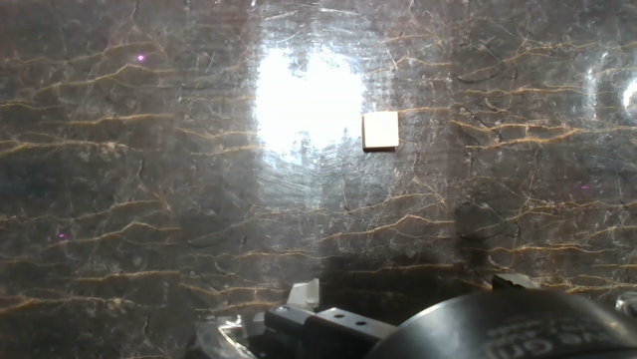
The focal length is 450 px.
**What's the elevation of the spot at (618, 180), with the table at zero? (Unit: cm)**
0.0

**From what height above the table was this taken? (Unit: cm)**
42.3

